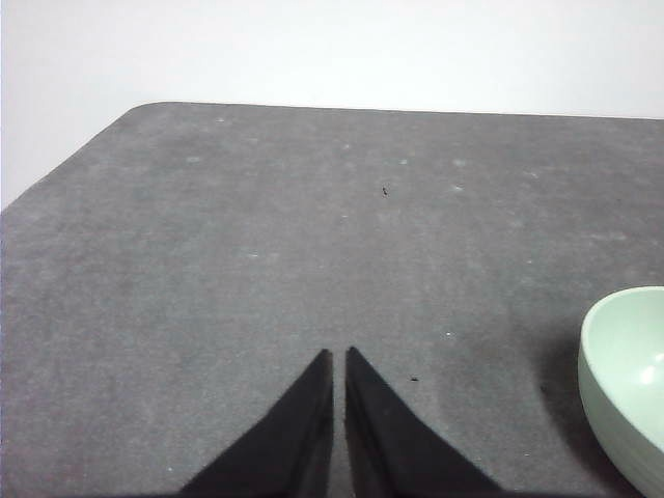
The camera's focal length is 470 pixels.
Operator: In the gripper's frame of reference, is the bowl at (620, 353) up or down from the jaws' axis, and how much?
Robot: Down by 0.071 metres.
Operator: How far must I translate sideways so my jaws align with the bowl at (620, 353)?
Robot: Right by 0.151 metres.
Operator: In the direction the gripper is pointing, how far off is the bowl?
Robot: 0.115 metres.
